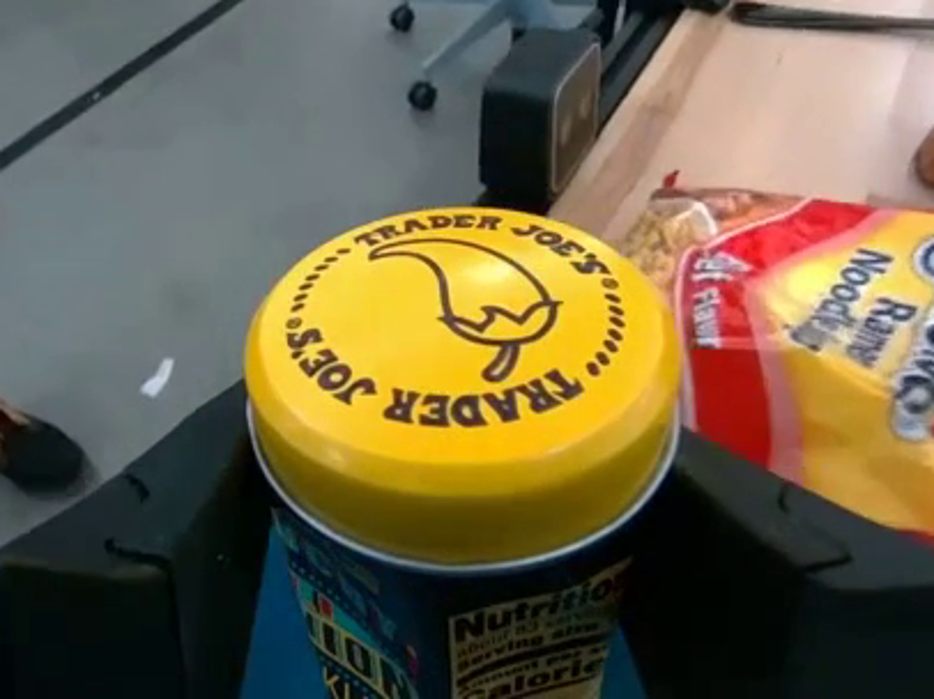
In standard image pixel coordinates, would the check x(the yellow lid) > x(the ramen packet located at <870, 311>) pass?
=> No.
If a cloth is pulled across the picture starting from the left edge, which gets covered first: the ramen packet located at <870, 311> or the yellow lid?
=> The yellow lid.
